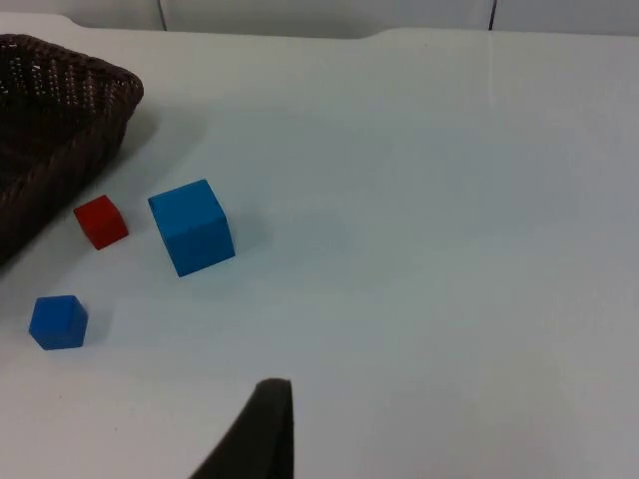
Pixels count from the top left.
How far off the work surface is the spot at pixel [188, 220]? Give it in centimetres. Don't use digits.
five centimetres
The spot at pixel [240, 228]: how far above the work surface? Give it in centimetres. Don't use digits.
zero centimetres
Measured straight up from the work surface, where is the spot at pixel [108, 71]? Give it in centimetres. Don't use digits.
seven centimetres
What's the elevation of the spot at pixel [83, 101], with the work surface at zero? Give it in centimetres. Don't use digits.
three centimetres
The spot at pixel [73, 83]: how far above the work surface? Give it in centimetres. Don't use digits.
five centimetres
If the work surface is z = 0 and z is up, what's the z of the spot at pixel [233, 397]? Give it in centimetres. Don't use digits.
zero centimetres
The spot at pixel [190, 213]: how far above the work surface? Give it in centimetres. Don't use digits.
five centimetres
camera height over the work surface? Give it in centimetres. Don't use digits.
thirty-eight centimetres
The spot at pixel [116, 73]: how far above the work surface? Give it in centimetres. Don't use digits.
seven centimetres
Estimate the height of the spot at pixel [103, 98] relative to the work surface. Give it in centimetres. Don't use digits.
four centimetres
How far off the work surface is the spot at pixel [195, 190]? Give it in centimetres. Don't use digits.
five centimetres
